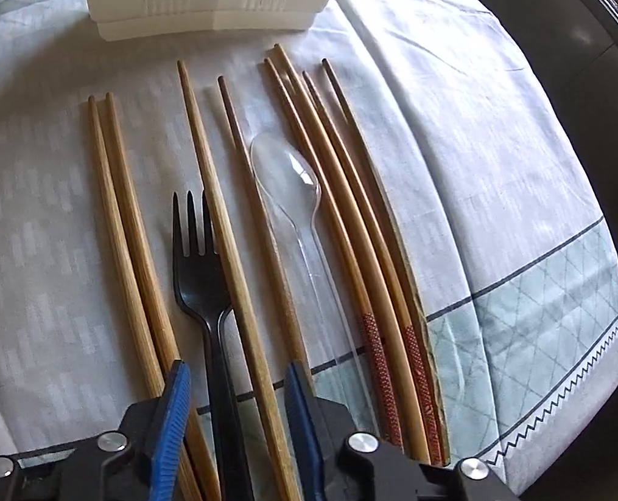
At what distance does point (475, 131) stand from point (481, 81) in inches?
2.52

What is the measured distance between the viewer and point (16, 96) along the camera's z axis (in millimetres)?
145

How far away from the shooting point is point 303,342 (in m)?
0.157

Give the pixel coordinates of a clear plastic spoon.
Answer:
(291, 181)

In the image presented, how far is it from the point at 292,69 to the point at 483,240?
0.145m

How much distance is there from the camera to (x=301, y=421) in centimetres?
8.7

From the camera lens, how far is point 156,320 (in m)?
0.138

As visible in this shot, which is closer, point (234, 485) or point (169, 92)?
point (234, 485)

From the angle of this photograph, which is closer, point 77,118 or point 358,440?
point 358,440

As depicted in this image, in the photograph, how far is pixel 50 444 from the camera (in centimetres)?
11.1

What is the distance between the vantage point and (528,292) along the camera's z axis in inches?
8.30

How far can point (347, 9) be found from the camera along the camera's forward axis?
233 mm

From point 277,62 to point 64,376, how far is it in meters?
0.194

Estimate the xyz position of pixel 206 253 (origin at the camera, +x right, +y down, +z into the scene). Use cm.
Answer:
(-4.3, 0.1, 15.4)

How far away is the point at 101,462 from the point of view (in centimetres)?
5.9

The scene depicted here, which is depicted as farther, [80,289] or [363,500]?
[80,289]

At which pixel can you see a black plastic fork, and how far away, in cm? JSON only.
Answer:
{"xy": [218, 345], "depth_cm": 14.4}

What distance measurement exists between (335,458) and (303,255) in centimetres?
10.4

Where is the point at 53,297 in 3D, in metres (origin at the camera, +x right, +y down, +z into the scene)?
(-0.105, 0.018, 0.128)
